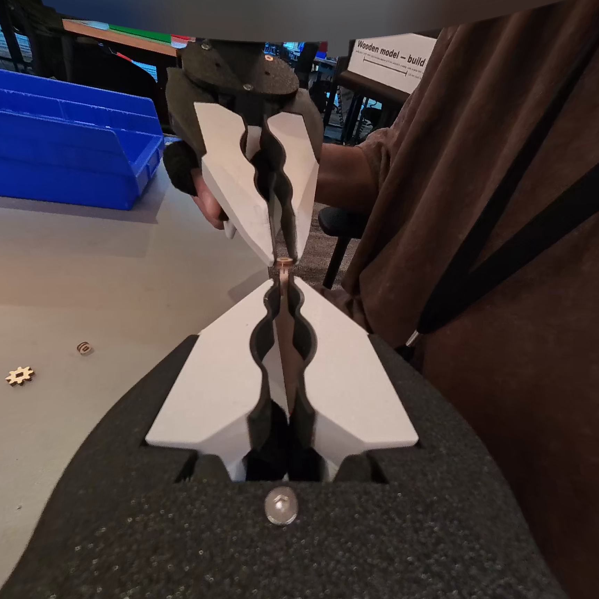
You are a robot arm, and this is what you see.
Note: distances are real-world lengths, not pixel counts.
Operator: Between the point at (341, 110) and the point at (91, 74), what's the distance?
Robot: They're about 303.6cm apart.
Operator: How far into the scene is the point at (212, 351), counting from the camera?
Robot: Its depth is about 8.8cm.
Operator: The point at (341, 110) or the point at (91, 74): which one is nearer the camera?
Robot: The point at (91, 74) sits closer.
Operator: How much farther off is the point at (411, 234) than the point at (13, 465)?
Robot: That's about 9.1cm.
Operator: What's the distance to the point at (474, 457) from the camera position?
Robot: Maybe 6.2cm.
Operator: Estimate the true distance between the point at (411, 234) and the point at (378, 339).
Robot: ~17.7cm
